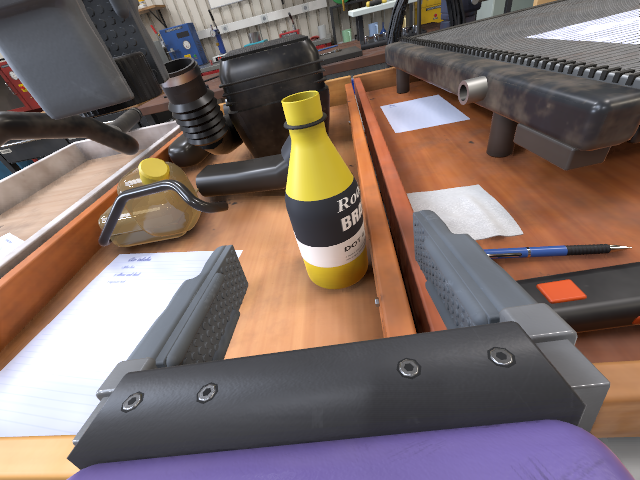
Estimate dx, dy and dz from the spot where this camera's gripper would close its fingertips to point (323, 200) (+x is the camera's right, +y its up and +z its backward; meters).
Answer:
(0.000, 0.038, -0.071)

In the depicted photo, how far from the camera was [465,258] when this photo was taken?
9.9cm

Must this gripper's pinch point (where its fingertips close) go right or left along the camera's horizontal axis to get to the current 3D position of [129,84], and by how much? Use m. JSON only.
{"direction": "left", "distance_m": 0.076}

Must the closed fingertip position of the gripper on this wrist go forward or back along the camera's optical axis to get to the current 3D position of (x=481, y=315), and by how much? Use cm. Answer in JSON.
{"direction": "back", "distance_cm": 7.5}

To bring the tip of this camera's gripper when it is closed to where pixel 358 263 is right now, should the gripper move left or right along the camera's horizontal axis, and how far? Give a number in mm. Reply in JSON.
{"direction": "right", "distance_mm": 35}

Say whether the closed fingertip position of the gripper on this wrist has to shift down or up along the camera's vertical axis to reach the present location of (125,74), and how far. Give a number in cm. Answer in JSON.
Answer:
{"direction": "up", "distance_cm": 6.9}

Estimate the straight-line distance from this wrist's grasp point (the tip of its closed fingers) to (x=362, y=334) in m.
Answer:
0.125

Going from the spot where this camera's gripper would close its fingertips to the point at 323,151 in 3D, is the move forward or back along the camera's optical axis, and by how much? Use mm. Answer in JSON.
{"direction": "forward", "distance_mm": 63}

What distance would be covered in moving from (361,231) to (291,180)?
0.265ft

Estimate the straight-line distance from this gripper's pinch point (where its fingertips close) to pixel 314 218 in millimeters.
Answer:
83

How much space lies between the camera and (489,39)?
1.825ft

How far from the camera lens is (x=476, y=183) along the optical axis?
0.388m

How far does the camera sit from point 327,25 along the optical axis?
339.1 centimetres

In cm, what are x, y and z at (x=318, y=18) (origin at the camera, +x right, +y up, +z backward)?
(-1.8, 264.6, -336.3)

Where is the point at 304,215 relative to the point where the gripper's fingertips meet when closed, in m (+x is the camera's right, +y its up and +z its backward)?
(-0.015, 0.026, -0.081)

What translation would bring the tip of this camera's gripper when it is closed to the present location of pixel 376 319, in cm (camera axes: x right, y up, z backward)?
(4.9, -6.6, -10.2)

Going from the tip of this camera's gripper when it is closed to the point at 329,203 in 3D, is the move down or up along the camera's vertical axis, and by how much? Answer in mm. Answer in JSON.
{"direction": "up", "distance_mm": 35}

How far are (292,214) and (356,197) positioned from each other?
0.057 metres

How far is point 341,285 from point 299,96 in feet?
0.570

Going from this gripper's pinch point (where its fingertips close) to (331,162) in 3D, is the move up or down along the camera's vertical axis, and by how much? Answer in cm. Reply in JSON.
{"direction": "up", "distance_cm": 6.7}
